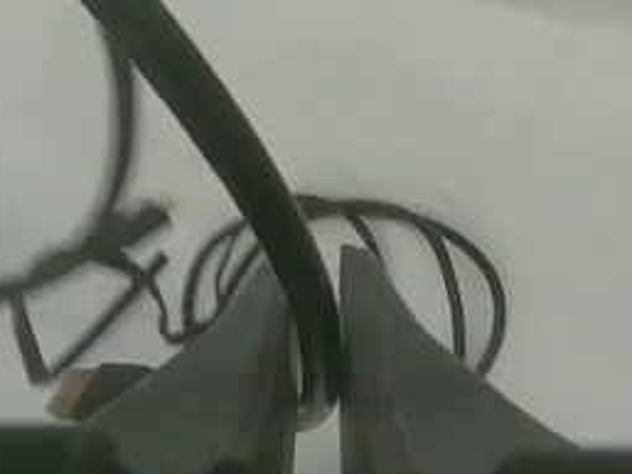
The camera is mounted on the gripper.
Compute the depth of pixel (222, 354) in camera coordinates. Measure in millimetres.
Its depth is about 102 millimetres.

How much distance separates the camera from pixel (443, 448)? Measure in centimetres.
8 centimetres from the camera.

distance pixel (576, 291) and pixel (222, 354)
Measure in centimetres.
About 36 centimetres.

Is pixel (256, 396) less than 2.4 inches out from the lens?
no

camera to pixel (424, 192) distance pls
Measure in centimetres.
It's about 47 centimetres away.

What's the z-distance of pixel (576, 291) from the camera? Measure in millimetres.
It's 435 millimetres away.

